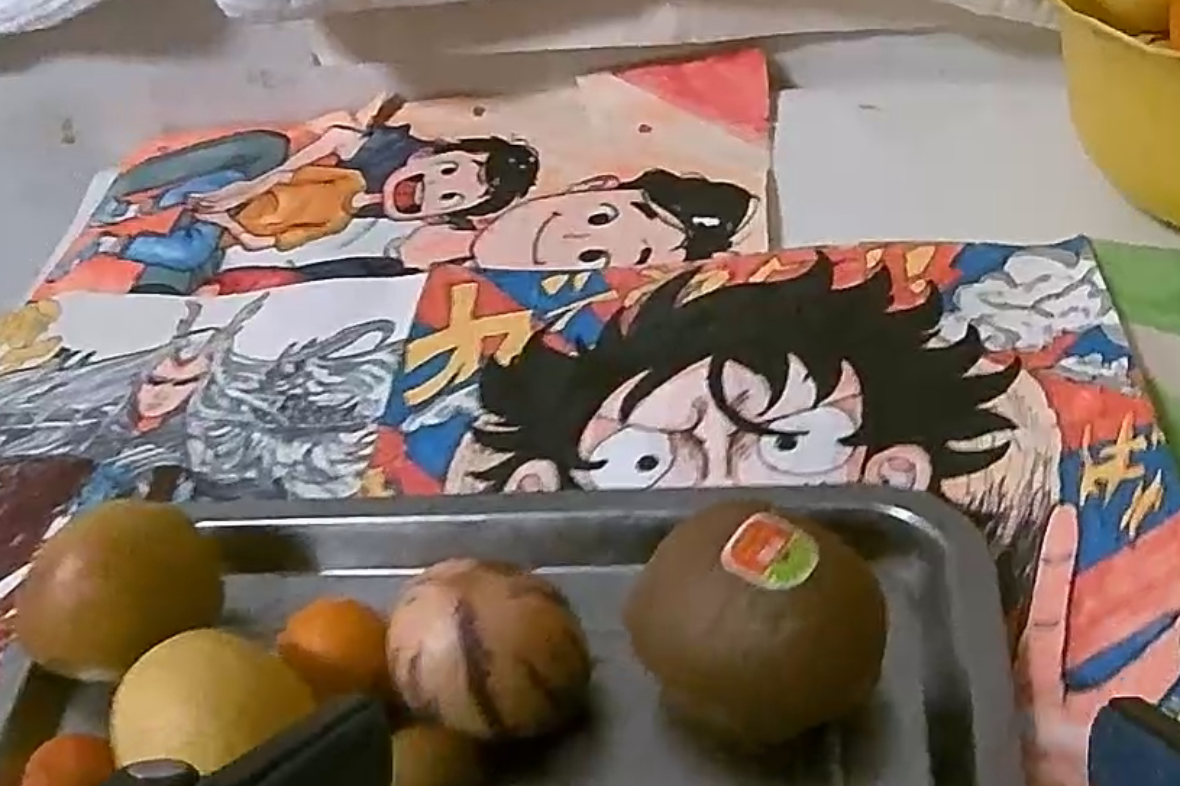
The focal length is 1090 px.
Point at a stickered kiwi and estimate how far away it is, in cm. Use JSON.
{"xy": [757, 620], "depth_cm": 25.2}
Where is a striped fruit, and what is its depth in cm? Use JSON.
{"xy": [485, 646], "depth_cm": 25.6}
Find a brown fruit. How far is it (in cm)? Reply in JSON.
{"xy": [116, 588], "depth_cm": 27.4}
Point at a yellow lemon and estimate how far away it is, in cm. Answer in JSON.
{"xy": [207, 699], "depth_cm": 23.7}
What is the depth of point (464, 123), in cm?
53.2
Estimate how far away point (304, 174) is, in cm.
51.6
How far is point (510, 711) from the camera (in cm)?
26.1
